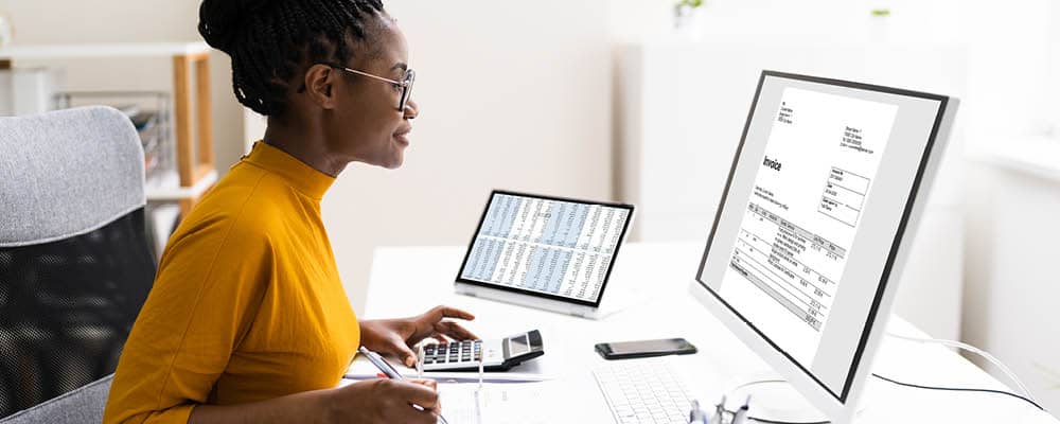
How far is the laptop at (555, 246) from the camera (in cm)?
165.2
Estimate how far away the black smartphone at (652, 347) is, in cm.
140.0
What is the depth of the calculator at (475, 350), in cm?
134.9
